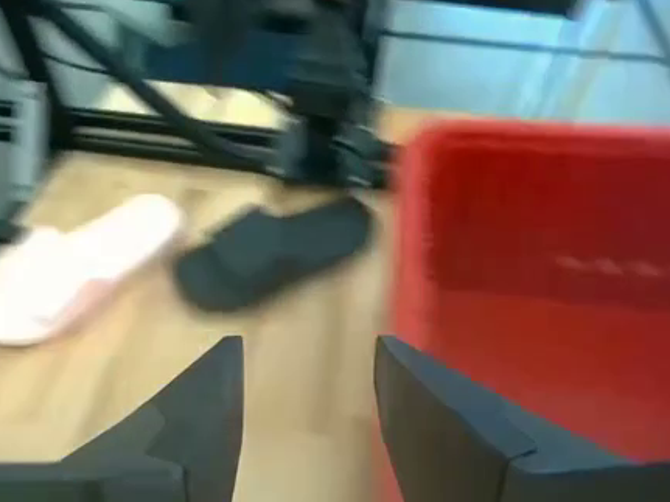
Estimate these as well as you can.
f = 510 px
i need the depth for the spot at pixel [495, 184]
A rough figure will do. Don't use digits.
forty-five centimetres
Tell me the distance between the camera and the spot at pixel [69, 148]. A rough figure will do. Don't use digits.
sixty-eight centimetres
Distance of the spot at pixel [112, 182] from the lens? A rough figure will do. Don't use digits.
sixty-four centimetres
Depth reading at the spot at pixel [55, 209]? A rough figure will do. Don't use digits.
sixty-one centimetres
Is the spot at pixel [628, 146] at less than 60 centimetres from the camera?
yep
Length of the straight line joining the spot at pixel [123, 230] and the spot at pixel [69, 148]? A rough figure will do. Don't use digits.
twenty-one centimetres
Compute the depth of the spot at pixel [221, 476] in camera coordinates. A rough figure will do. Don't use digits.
eight centimetres
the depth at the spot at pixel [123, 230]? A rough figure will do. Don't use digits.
fifty-six centimetres
